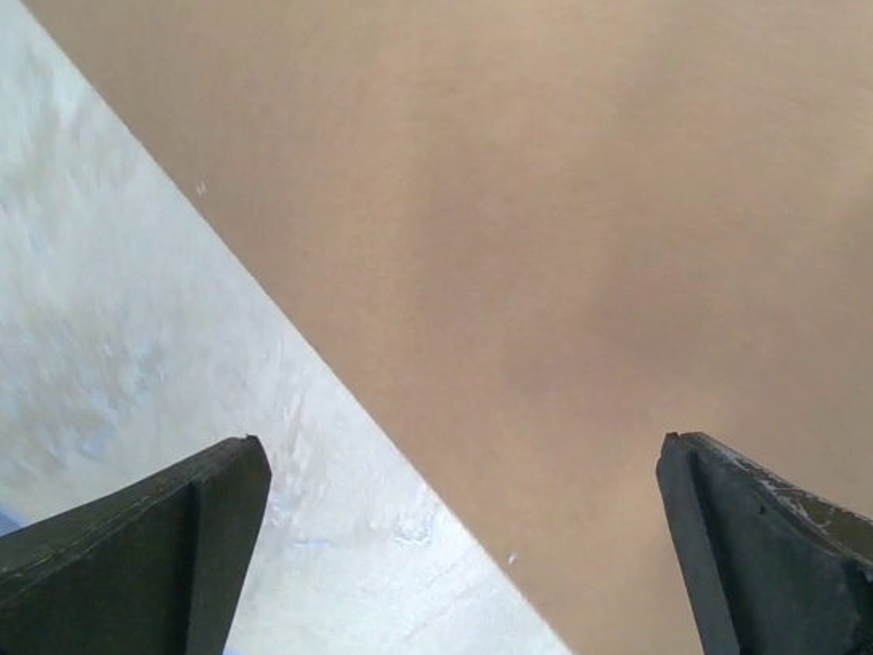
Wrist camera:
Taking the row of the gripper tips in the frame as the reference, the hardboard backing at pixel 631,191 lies above it.
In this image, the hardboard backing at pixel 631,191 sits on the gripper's right.
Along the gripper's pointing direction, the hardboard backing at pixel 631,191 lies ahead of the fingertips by 13.3 cm.
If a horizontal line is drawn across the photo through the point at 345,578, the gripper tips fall above it.
